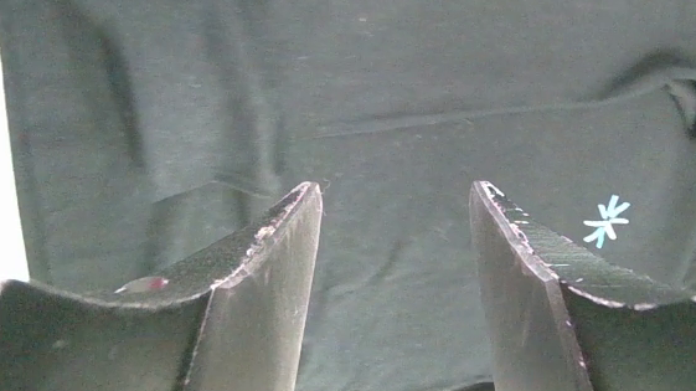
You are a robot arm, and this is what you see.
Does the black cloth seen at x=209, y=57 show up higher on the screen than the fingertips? yes
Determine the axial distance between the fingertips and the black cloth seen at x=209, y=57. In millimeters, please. 83
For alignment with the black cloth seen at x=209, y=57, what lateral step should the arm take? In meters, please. 0.084 to the left
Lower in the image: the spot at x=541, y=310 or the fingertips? the spot at x=541, y=310
